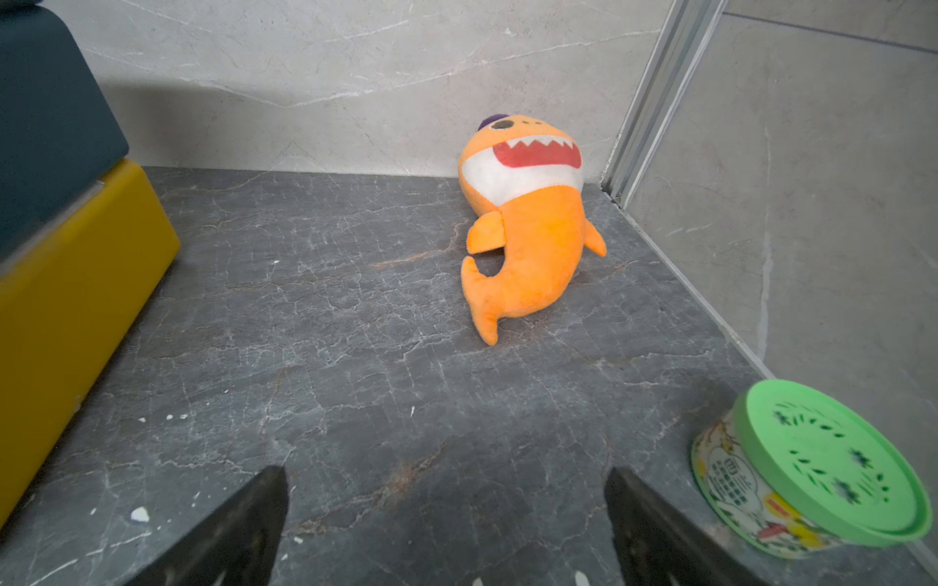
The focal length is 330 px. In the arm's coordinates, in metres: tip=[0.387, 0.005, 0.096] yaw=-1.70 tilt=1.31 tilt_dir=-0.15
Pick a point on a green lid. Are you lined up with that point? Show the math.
Green lid: pixel (828, 462)
Going straight down, the gripper lands at: (445, 561)
Gap right in the picture ≈ 0.174 m
Gap up in the picture ≈ 0.030 m
Picture right, in the arm's axes = (cos(yaw), sin(yaw)) = (cos(-1.70), sin(-1.70)) = (-0.129, -0.992)
Picture up, in the arm's axes = (-sin(yaw), cos(yaw)) = (0.992, -0.129)
Move = gap right × picture right + gap up × picture up = 0.174 × (-0.129, -0.992) + 0.030 × (0.992, -0.129) = (0.007, -0.176) m
Target = tip + move = (0.387, 0.005) + (0.007, -0.176) = (0.394, -0.171) m
Length of the move = √(0.007² + (-0.176)²) = 0.176 m
Lined up (within 0.02 m)? 0.176 ≥ 0.02, so no
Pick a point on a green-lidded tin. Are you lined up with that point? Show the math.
Green-lidded tin: pixel (799, 472)
Going straight down, the gripper lands at: (445, 561)
Gap right in the picture ≈ 0.154 m
Gap up in the picture ≈ 0.024 m
Picture right, in the arm's axes = (cos(yaw), sin(yaw)) = (cos(-1.70), sin(-1.70)) = (-0.129, -0.992)
Picture up, in the arm's axes = (-sin(yaw), cos(yaw)) = (0.992, -0.129)
Move = gap right × picture right + gap up × picture up = 0.154 × (-0.129, -0.992) + 0.024 × (0.992, -0.129) = (0.004, -0.156) m
Target = tip + move = (0.387, 0.005) + (0.004, -0.156) = (0.391, -0.151) m
Length of the move = √(0.004² + (-0.156)²) = 0.156 m
Lined up (within 0.02 m)? 0.156 ≥ 0.02, so no
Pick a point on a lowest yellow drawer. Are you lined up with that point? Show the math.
Lowest yellow drawer: pixel (76, 287)
Going straight down, the gripper lands at: (445, 561)
Gap right in the picture ≈ -0.209 m
Gap up in the picture ≈ 0.096 m
Picture right, in the arm's axes = (cos(yaw), sin(yaw)) = (cos(-1.70), sin(-1.70)) = (-0.129, -0.992)
Picture up, in the arm's axes = (-sin(yaw), cos(yaw)) = (0.992, -0.129)
Move = gap right × picture right + gap up × picture up = -0.209 × (-0.129, -0.992) + 0.096 × (0.992, -0.129) = (0.122, 0.195) m
Target = tip + move = (0.387, 0.005) + (0.122, 0.195) = (0.509, 0.200) m
Length of the move = √(0.122² + 0.195²) = 0.230 m
Lined up (within 0.02 m)? 0.230 ≥ 0.02, so no
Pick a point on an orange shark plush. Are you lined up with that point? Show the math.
Orange shark plush: pixel (519, 161)
Going straight down, the gripper lands at: (445, 561)
Gap right in the picture ≈ 0.050 m
Gap up in the picture ≈ 0.243 m
Picture right, in the arm's axes = (cos(yaw), sin(yaw)) = (cos(-1.70), sin(-1.70)) = (-0.129, -0.992)
Picture up, in the arm's axes = (-sin(yaw), cos(yaw)) = (0.992, -0.129)
Move = gap right × picture right + gap up × picture up = 0.050 × (-0.129, -0.992) + 0.243 × (0.992, -0.129) = (0.235, -0.081) m
Target = tip + move = (0.387, 0.005) + (0.235, -0.081) = (0.622, -0.076) m
Length of the move = √(0.235² + (-0.081)²) = 0.249 m
Lined up (within 0.02 m)? 0.249 ≥ 0.02, so no
